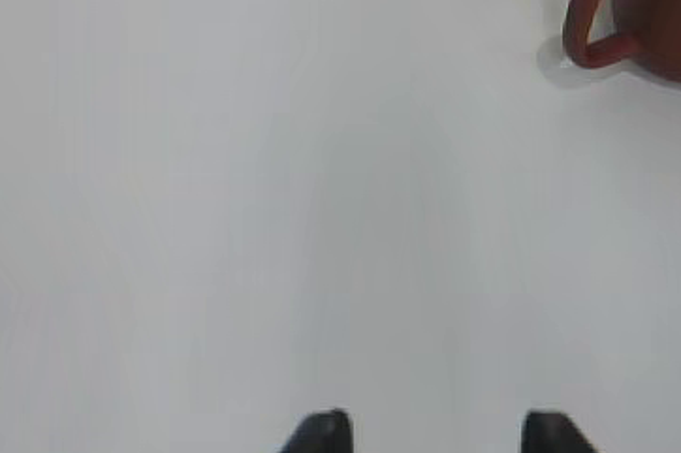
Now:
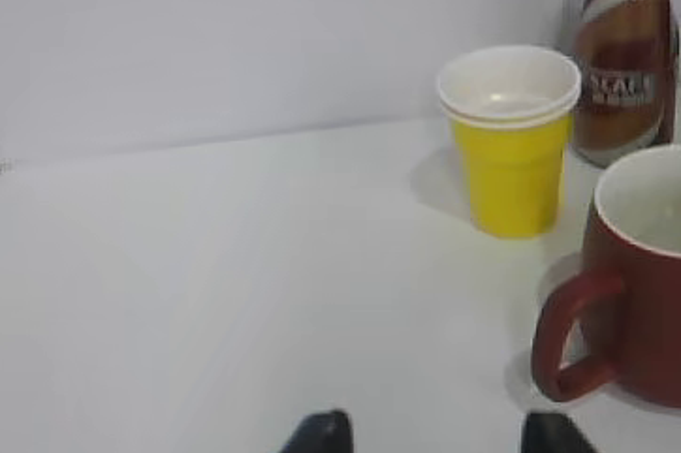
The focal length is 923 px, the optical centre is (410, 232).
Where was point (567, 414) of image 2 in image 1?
[591, 87]
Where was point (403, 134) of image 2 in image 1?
out of view
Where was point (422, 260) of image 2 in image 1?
out of view
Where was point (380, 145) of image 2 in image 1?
out of view
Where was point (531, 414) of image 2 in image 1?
[558, 86]
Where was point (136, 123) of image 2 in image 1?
out of view
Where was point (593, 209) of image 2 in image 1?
out of view
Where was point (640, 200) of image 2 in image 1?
out of view
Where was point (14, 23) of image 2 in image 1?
out of view
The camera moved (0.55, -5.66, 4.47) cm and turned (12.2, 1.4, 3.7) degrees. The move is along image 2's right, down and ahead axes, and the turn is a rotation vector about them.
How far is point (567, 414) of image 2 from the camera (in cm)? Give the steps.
Same point in image 1: (591, 87)
Lens distortion: small
Without the rotation = (591, 87) rotated by (-12.2, -1.4, -3.7) degrees = (562, 274)
Shift in y = 274 - 414 = -140 px
Pixels from centre = 274 - 232 = 42 px
Depth = (focal length * move down - pixels from centre * move ahead) / shift = (923 * (-5.66) - 42 * 4.47) / (-140) = (-5224.18 - 187.74) / (-140) = -5411.92 / (-140) = 38.7 cm
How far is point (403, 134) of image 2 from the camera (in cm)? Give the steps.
Same point in image 1: out of view, so can't triangulate
Depth by eye: about 59.5 cm
